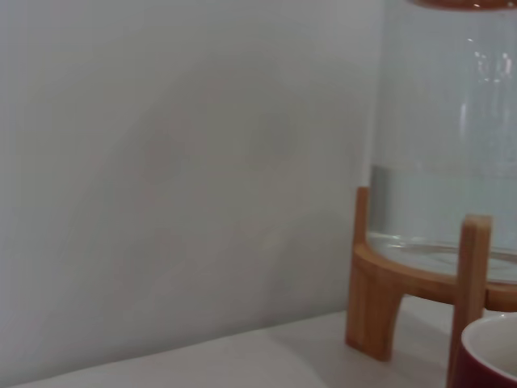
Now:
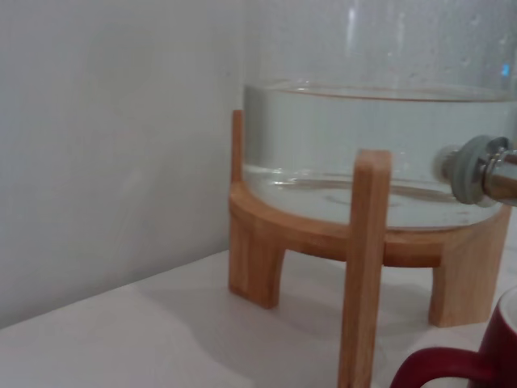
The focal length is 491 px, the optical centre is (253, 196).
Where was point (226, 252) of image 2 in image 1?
[343, 312]
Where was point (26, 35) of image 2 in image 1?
[211, 128]
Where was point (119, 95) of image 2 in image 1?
[267, 174]
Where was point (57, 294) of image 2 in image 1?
[206, 329]
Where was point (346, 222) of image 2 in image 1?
[455, 273]
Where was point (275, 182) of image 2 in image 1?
[394, 245]
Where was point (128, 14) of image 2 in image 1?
[281, 115]
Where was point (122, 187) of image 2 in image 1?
[262, 246]
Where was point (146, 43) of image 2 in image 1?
[291, 135]
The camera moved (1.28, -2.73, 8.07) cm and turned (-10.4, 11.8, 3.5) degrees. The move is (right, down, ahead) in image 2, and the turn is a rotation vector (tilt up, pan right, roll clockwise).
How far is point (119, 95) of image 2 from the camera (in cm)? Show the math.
In image 1: (267, 174)
Lens distortion: small
Corrected for the turn = (267, 174) rotated by (10.4, -11.8, -3.5) degrees = (160, 84)
Parallax in x = 160 - 119 = 41 px
Pixels from centre = 160 - 253 = -93 px
Depth = (focal length * move right - pixels from centre * move ahead) / parallax = (491 * 1.28 - (-93) * 8.07) / 41 = (628.48 - (-750.51)) / 41 = 1378.99 / 41 = 33.6 cm
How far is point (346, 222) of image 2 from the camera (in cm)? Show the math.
In image 1: (455, 273)
Lens distortion: small
Corrected for the turn = (455, 273) rotated by (10.4, -11.8, -3.5) degrees = (344, 172)
Parallax in y = 172 - 222 = -50 px
Pixels from centre = 172 - 196 = -24 px
Depth = (focal length * move down - pixels from centre * move ahead) / parallax = (491 * (-2.73) - (-24) * 8.07) / (-50) = (-1340.43 - (-193.68)) / (-50) = -1146.75 / (-50) = 22.9 cm
